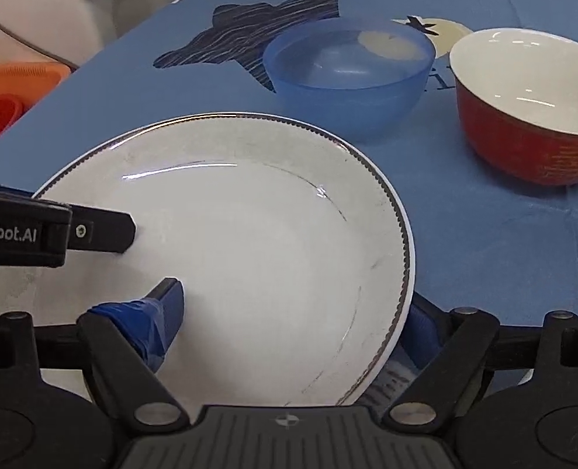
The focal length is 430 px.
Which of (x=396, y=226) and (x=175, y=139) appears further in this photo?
(x=175, y=139)

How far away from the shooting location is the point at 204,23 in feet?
1.352

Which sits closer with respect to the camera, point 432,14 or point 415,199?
point 415,199

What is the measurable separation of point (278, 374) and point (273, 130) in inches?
4.01

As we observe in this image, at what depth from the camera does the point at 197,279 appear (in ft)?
0.539

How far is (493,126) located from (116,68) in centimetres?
33.4

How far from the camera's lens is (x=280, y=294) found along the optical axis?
0.155 meters

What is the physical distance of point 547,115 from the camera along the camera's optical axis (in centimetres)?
21.9

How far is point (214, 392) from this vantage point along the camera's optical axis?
136mm

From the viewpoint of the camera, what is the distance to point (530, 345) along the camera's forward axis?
0.084 m

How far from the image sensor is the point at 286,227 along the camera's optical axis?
0.171 metres

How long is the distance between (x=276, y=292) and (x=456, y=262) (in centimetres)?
8.4

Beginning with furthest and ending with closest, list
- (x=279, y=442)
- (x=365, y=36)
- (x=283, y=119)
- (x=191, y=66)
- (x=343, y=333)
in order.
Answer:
1. (x=191, y=66)
2. (x=365, y=36)
3. (x=283, y=119)
4. (x=343, y=333)
5. (x=279, y=442)

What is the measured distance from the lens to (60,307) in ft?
0.498

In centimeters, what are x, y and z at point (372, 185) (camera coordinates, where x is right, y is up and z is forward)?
(3.1, 1.8, 15.9)

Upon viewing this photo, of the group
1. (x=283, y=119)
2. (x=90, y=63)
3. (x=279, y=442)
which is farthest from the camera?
(x=90, y=63)

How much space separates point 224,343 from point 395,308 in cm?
6.1

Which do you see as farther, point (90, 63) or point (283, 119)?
point (90, 63)

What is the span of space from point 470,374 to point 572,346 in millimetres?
31

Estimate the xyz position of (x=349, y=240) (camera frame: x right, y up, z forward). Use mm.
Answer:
(22, -2, 159)

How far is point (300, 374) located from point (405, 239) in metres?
0.055

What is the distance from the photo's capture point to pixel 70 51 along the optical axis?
550 mm

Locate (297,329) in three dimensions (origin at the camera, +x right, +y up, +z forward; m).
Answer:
(0.003, -0.032, 0.145)
